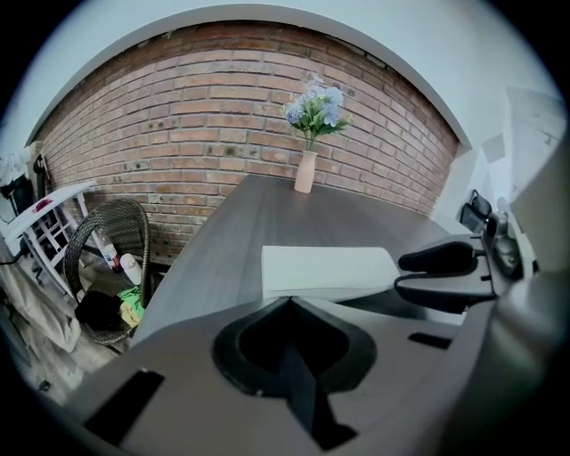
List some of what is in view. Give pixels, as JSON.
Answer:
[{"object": "glasses case", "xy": [329, 270]}]

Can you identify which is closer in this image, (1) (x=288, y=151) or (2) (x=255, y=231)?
(2) (x=255, y=231)

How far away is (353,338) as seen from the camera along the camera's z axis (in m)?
0.046

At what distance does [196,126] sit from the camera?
404 millimetres

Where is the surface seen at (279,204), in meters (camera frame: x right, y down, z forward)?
(-0.019, -0.058, 0.313)

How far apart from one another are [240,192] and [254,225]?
0.538 feet

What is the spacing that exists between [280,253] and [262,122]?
0.544 m

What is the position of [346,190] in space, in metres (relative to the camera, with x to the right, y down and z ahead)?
(0.303, -0.196, 0.635)

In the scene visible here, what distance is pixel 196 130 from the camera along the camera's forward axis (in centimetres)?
41.1

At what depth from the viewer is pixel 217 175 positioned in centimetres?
52.6

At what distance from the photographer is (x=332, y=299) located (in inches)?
4.66

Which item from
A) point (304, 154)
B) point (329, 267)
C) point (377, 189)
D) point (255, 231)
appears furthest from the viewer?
point (377, 189)

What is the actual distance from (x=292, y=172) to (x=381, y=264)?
0.521 meters

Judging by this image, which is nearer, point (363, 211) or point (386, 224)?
point (386, 224)

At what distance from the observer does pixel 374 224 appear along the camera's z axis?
1.067 feet

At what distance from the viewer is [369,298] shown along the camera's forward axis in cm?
13.0

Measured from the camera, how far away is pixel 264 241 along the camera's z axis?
187mm

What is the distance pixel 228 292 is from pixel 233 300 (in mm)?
10
